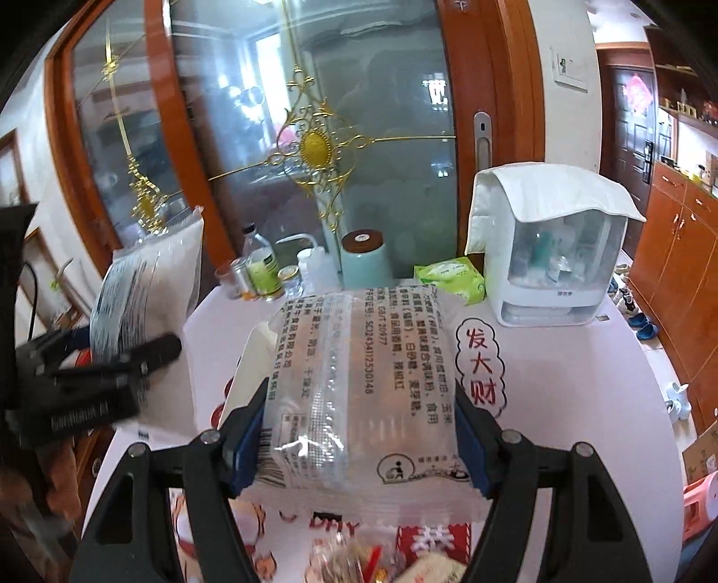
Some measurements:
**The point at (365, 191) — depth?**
22.6 inches

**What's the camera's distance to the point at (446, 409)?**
3.1 inches

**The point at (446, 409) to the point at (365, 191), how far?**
22.6 inches

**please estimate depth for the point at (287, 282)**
25.5 inches

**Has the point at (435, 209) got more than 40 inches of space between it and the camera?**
no

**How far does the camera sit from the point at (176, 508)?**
11.3 inches

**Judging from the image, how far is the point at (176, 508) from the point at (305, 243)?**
25.7 inches

